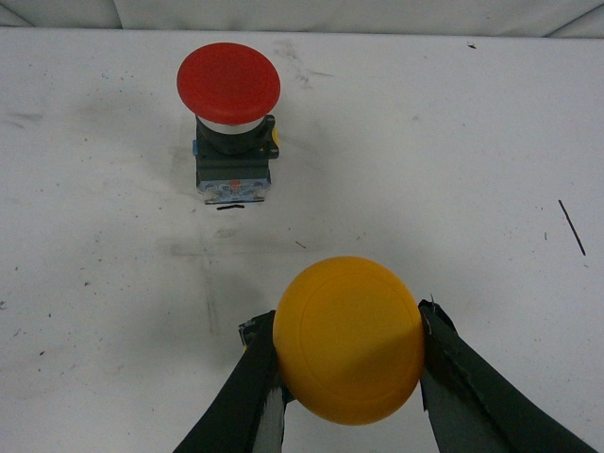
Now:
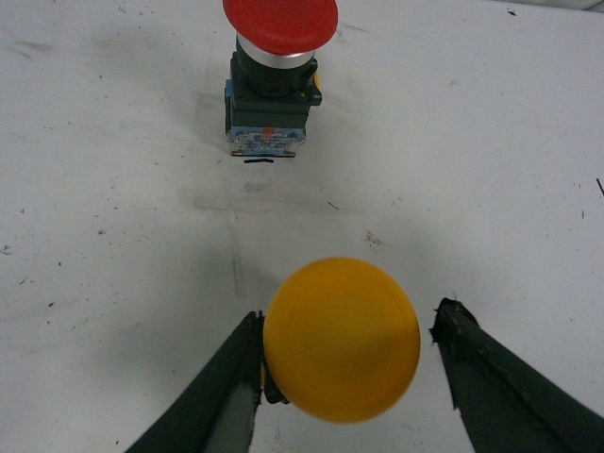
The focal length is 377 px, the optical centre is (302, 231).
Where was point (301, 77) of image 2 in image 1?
[255, 138]
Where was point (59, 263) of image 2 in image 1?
[49, 315]
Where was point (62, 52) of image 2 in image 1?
[51, 120]
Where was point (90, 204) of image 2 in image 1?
[76, 258]
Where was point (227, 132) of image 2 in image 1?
[198, 185]
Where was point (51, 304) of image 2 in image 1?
[42, 353]
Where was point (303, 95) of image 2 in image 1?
[262, 150]
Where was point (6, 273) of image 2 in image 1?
[1, 326]
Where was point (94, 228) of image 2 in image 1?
[81, 280]
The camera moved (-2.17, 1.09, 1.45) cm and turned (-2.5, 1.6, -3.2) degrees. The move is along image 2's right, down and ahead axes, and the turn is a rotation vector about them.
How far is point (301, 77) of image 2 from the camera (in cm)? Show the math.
Same point in image 1: (255, 138)
Lens distortion: small
With the camera's turn undone = (255, 138) rotated by (2.5, -1.6, 3.2) degrees = (249, 117)
Parallax in x = 249 - 301 = -52 px
Pixels from centre = 249 - 302 = -53 px
Depth = (focal length * move right - pixels from centre * move ahead) / parallax = (377 * (-2.17) - (-53) * 1.45) / (-52) = (-818.09 - (-76.85)) / (-52) = -741.24 / (-52) = 14.3 cm
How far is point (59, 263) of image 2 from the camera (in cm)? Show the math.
Same point in image 1: (49, 315)
Lens distortion: small
With the camera's turn undone = (49, 315) rotated by (2.5, -1.6, 3.2) degrees = (32, 285)
Parallax in x = 32 - 59 = -27 px
Pixels from centre = 32 - 302 = -270 px
Depth = (focal length * move right - pixels from centre * move ahead) / parallax = (377 * (-2.17) - (-270) * 1.45) / (-27) = (-818.09 - (-391.5)) / (-27) = -426.59 / (-27) = 15.8 cm
